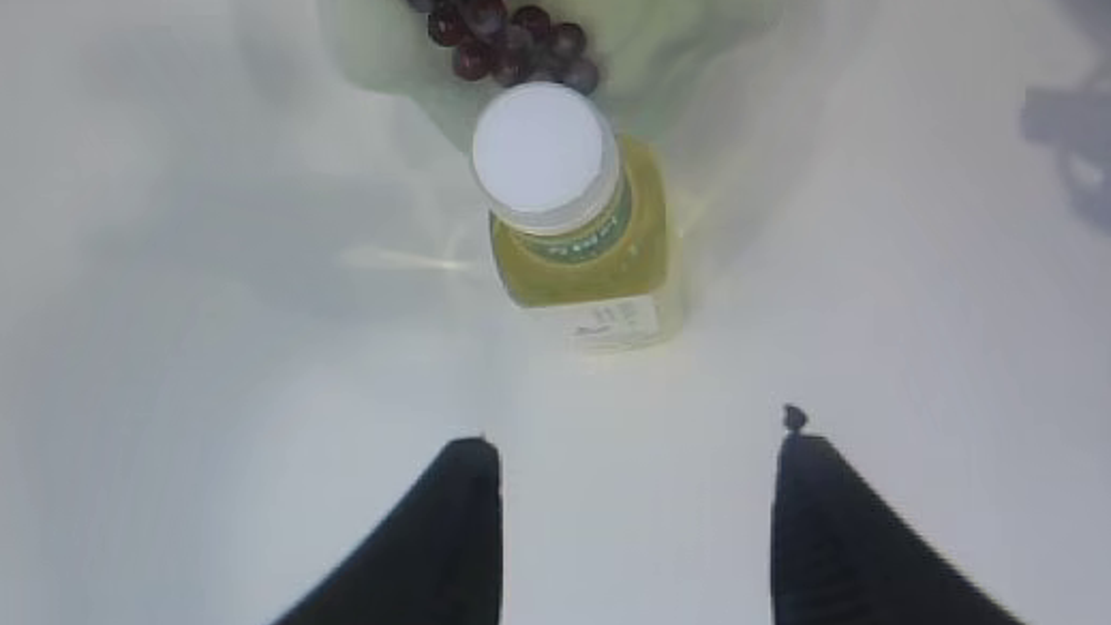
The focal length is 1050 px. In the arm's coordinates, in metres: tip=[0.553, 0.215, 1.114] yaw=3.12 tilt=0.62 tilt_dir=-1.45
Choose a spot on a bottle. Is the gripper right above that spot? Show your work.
Bottle: pixel (583, 245)
Going straight down, the gripper lands at: (705, 507)
Offset right in the image: about -0.032 m
Offset up in the image: about 0.077 m
Image right, in the arm's axes = (cos(yaw), sin(yaw)) = (cos(3.12), sin(3.12)) = (-1.000, 0.022)
Image up, in the arm's axes = (-sin(yaw), cos(yaw)) = (-0.022, -1.000)
Move = offset right * image right + offset up * image up = -0.032 * (-1.000, 0.022) + 0.077 * (-0.022, -1.000) = (0.030, -0.078) m
Goal = tip + move = (0.553, 0.215) + (0.030, -0.078) = (0.583, 0.137) m
Distance to move = sqrt(0.030^2 + (-0.078)^2) = 0.084 m
Lined up (within 0.02 m)? 0.084 >= 0.02, so no
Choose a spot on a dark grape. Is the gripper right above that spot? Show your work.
Dark grape: pixel (474, 58)
Going straight down, the gripper lands at: (705, 507)
Offset right in the image: about -0.103 m
Offset up in the image: about 0.201 m
Image right, in the arm's axes = (cos(yaw), sin(yaw)) = (cos(3.12), sin(3.12)) = (-1.000, 0.022)
Image up, in the arm's axes = (-sin(yaw), cos(yaw)) = (-0.022, -1.000)
Move = offset right * image right + offset up * image up = -0.103 * (-1.000, 0.022) + 0.201 * (-0.022, -1.000) = (0.099, -0.203) m
Goal = tip + move = (0.553, 0.215) + (0.099, -0.203) = (0.652, 0.012) m
Distance to move = sqrt(0.099^2 + (-0.203)^2) = 0.226 m
Lined up (within 0.02 m)? 0.226 >= 0.02, so no
